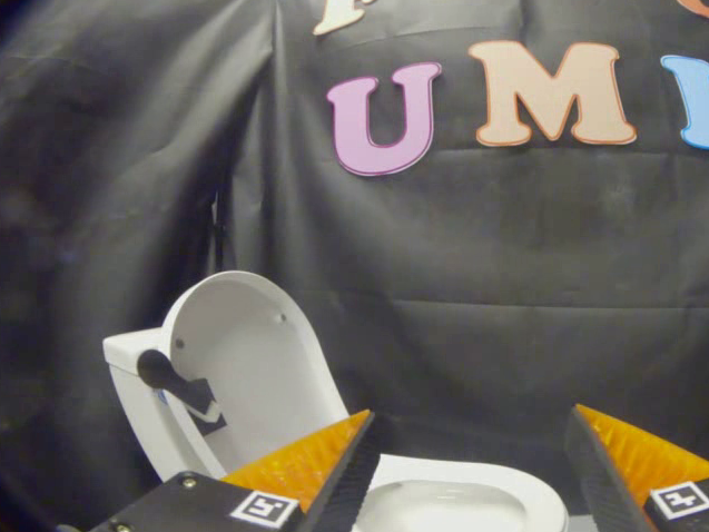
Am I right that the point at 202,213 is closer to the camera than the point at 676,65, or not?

no

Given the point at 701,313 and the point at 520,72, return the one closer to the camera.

the point at 701,313

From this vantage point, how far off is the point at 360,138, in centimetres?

91.6 cm

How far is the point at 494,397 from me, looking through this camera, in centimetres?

77.8 cm

